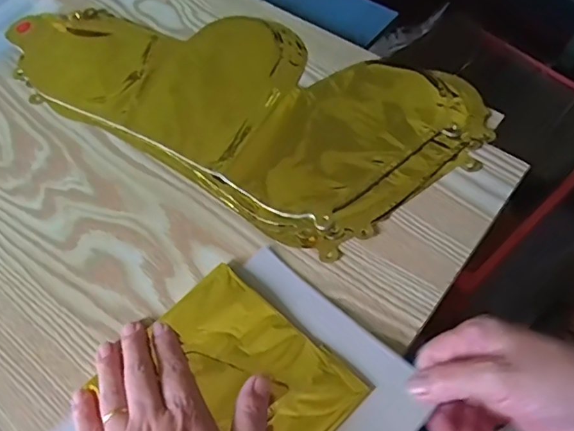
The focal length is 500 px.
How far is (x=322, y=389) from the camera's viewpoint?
32.0 cm

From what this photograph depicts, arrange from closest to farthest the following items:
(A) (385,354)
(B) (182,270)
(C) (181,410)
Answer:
(C) (181,410) → (A) (385,354) → (B) (182,270)

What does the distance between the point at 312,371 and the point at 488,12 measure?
1.925 meters

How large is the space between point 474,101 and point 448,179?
93 millimetres

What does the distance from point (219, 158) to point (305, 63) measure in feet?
0.492

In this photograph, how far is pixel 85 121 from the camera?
1.527 feet

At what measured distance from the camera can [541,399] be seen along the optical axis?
27.9 centimetres

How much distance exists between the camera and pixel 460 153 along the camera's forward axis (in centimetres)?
44.5

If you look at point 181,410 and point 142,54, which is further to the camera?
point 142,54

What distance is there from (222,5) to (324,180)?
27.1 cm

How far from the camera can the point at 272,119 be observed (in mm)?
461

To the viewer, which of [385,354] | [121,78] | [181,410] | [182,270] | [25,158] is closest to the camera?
[181,410]

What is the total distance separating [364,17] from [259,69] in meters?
0.169

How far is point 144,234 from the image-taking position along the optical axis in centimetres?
39.8

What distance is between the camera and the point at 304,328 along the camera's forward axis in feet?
1.152

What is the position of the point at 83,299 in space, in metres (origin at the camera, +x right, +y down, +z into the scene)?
(-0.153, 0.063, 0.369)

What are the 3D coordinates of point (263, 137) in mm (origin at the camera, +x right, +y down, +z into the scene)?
(-21, -71, 450)

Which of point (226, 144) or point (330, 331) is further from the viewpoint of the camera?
point (226, 144)

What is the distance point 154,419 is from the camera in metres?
0.284

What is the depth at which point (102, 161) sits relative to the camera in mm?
441

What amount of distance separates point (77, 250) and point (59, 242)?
1.8cm

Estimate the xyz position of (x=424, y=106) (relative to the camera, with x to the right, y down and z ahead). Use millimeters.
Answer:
(130, -103, 471)

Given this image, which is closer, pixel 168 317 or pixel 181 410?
pixel 181 410
